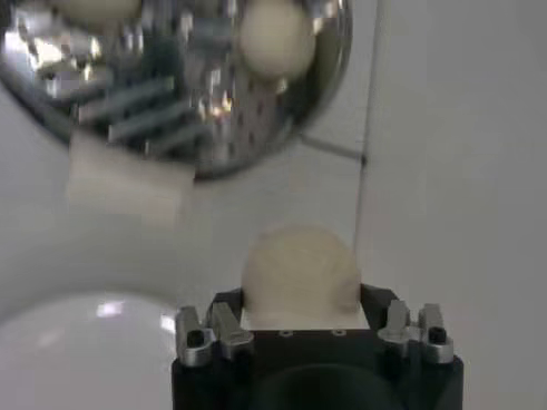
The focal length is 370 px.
distance camera pixel (260, 138)
Answer in a sentence.
Pixel (260, 138) sits about 37 cm away.
Work out which of pixel (538, 88) and pixel (373, 145) is closer to the camera. Tell me briefly.
Pixel (538, 88).
which of pixel (192, 267) and pixel (124, 85) does the camera see from farther away
Answer in a sentence.
It would be pixel (192, 267).
